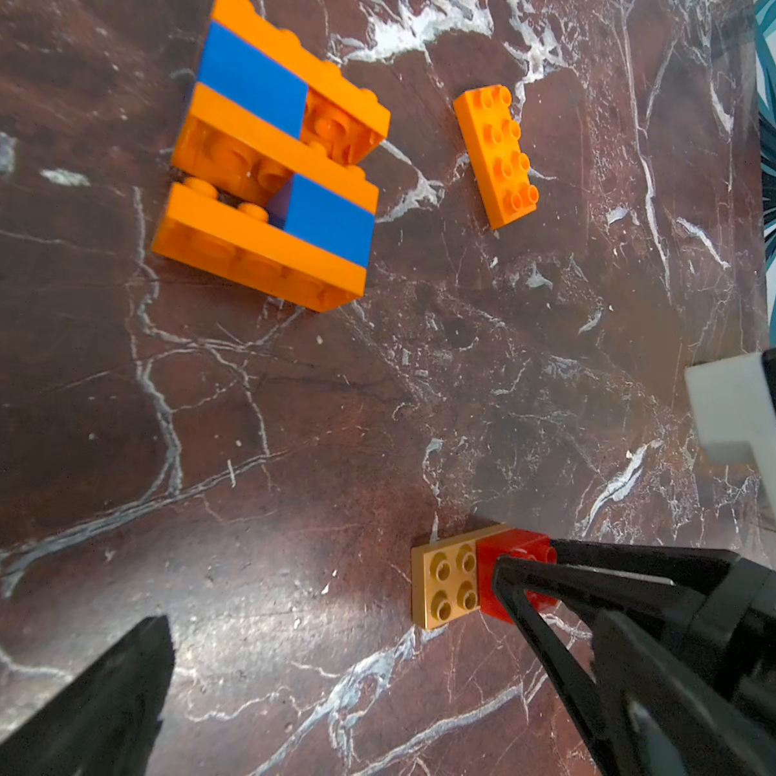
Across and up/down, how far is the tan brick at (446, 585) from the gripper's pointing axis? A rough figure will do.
Right by 1in and down by 3in
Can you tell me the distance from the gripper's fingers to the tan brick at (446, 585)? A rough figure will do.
Approximately 4in
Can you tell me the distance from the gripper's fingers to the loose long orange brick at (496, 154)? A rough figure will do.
Approximately 9in
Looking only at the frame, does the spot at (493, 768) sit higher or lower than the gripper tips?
Lower
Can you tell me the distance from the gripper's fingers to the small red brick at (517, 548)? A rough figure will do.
Approximately 5in
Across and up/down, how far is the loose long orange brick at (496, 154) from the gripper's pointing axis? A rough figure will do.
Right by 2in and up by 3in
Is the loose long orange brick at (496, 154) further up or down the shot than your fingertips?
Up
